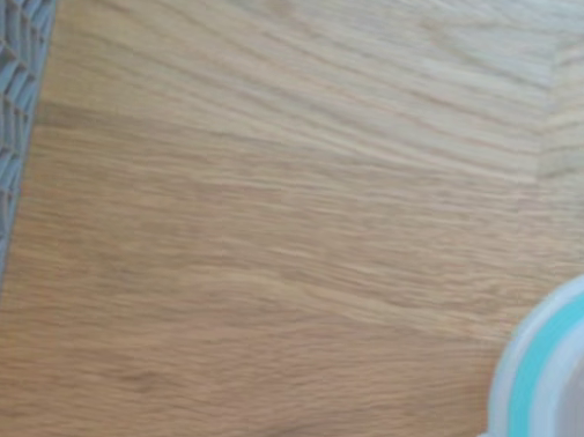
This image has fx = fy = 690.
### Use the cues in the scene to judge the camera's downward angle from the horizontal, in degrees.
Approx. 83 deg

